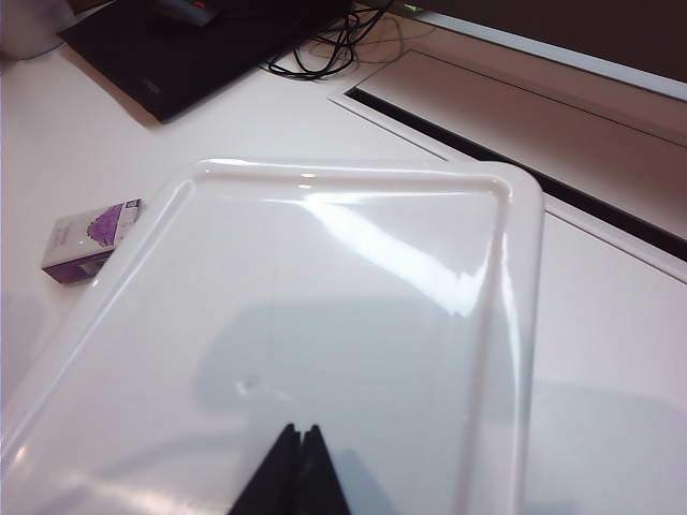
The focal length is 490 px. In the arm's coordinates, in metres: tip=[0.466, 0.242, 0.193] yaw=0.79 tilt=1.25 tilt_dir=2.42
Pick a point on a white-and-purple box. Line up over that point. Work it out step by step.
White-and-purple box: pixel (84, 238)
Going straight down, the gripper lands: below the picture
Error right in the picture ≈ -0.235 m
Error up in the picture ≈ 0.222 m
Picture right, in the arm's axes = (cos(yaw), sin(yaw)) = (cos(0.79), sin(0.79)) = (0.704, 0.710)
Picture up, in the arm's axes = (-sin(yaw), cos(yaw)) = (-0.710, 0.704)
Move = error right * picture right + error up * picture up = -0.235 * (0.704, 0.710) + 0.222 * (-0.710, 0.704) = (-0.323, -0.011) m
Target = tip + move = (0.466, 0.242) + (-0.323, -0.011) = (0.143, 0.231) m
Distance to move = sqrt((-0.323)^2 + (-0.011)^2) = 0.323 m
Already lined up (within 0.02 m)? 0.323 >= 0.02, so no
